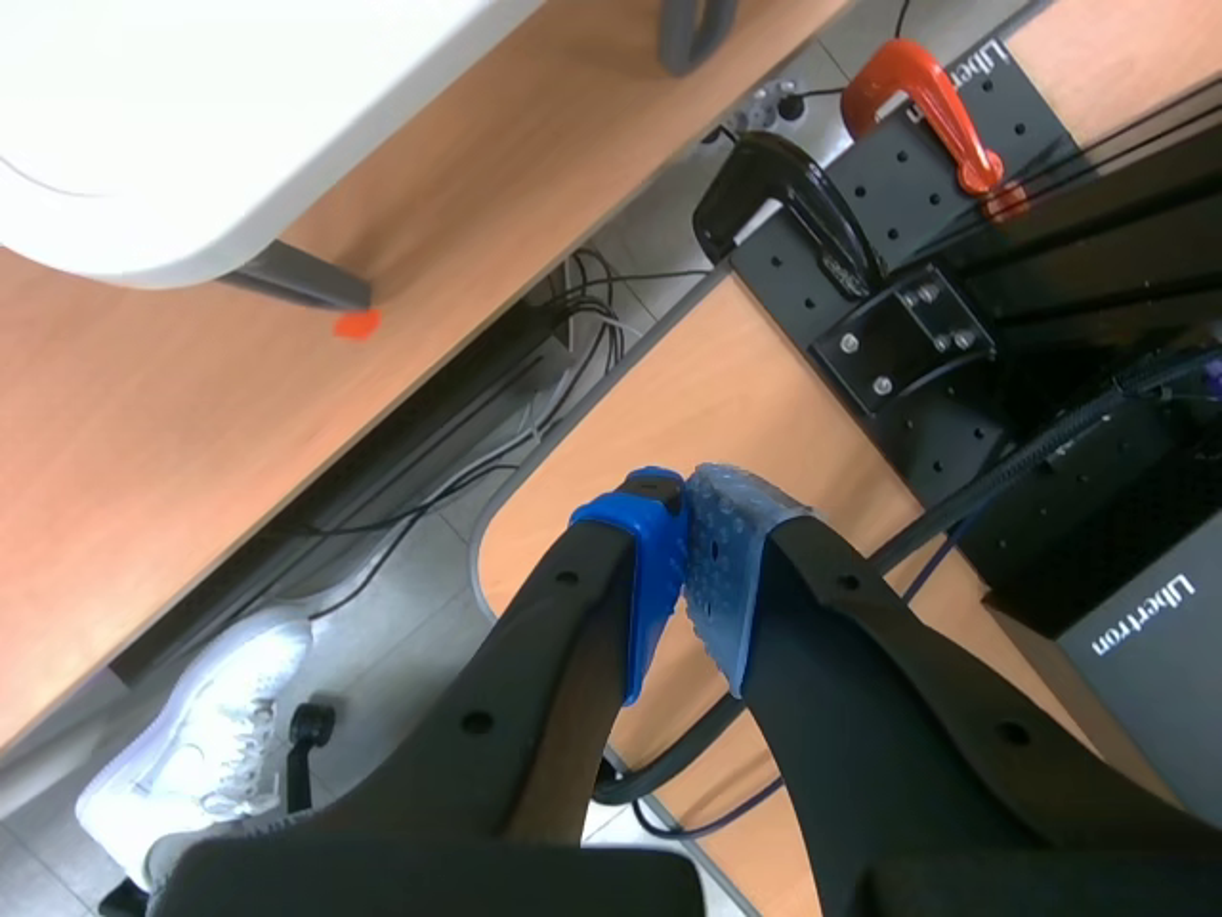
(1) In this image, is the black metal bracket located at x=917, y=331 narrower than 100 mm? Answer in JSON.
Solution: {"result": true}
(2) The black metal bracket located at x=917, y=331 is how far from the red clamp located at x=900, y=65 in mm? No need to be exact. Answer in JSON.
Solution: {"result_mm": 145}
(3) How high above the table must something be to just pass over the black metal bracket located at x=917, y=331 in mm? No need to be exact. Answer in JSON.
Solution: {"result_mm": 59}
